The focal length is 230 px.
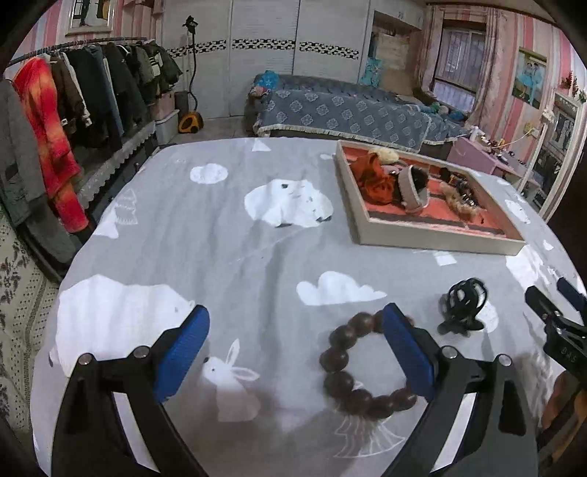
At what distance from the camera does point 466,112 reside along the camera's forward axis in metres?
1.91

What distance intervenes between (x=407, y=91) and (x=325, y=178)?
3.87 m

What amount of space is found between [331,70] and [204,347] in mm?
3650

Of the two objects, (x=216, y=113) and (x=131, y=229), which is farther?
(x=216, y=113)

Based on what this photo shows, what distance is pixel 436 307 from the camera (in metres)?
0.19

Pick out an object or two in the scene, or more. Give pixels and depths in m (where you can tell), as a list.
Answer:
- beige tray (433, 242): 0.237 m
- brown bead bracelet (335, 380)
- clothes rack (73, 110)
- pale band (411, 187)
- orange scrunchie (374, 178): 0.282 m
- bed (341, 110): 1.327 m

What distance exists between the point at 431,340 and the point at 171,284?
202 mm

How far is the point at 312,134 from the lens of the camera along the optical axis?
4.689 feet

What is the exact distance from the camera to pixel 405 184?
0.921ft

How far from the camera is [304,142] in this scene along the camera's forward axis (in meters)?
0.44

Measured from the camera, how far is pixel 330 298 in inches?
7.62

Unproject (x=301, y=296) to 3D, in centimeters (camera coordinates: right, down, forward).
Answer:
(0.6, 4.9, 19.2)

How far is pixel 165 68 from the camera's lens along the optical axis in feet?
4.69

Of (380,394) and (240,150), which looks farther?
(240,150)

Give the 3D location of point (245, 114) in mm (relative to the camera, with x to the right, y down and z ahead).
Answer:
(-663, -1740, 2721)

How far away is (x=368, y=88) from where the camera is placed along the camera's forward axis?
2593 mm

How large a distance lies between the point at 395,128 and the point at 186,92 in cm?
255.5
